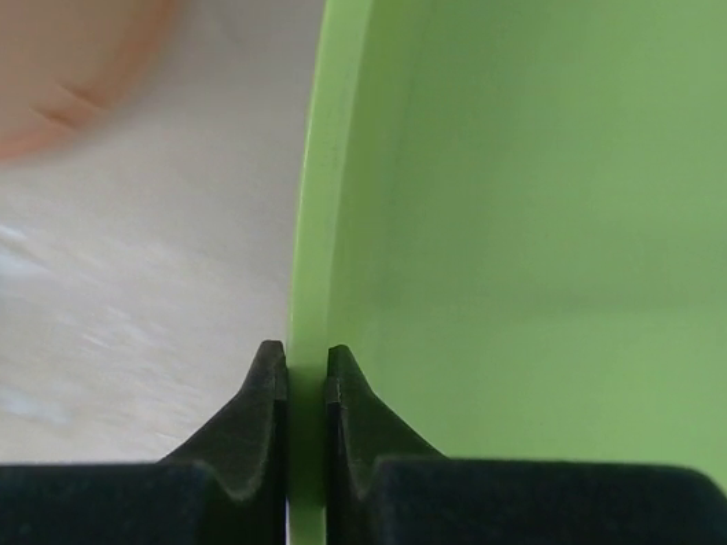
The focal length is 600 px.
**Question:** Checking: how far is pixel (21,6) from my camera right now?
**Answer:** about 200mm

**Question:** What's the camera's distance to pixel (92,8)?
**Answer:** about 228mm

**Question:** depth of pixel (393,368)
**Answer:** about 185mm

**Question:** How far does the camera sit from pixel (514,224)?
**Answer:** about 190mm

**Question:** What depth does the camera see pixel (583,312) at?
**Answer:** about 198mm

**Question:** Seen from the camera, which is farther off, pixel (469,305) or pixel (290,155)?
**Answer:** pixel (290,155)

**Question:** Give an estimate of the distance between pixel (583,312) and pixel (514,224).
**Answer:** about 38mm

